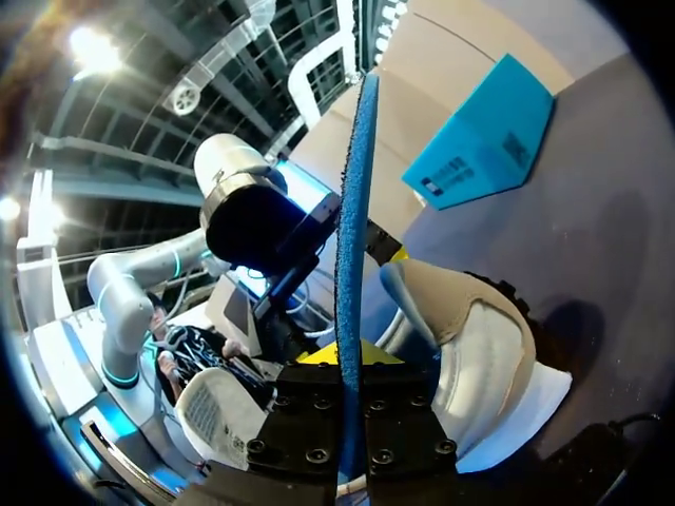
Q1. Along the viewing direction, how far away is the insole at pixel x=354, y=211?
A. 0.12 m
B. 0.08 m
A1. B.

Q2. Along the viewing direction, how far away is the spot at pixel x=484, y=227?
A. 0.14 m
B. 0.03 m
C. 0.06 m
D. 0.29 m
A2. D.

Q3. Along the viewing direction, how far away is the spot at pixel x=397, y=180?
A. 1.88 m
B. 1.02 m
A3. A.

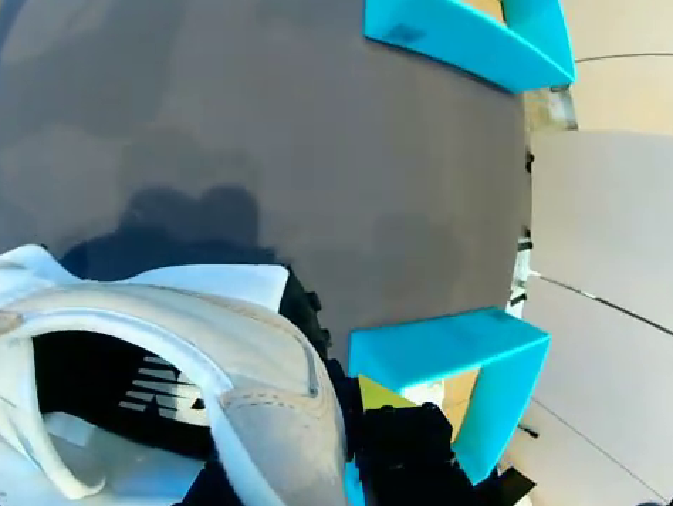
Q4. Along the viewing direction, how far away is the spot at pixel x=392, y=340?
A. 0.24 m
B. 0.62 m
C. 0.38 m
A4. C.

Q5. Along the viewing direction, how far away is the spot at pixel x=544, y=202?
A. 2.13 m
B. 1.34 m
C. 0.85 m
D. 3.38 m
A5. B.

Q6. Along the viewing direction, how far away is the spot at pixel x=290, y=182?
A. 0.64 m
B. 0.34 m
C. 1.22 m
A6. B.

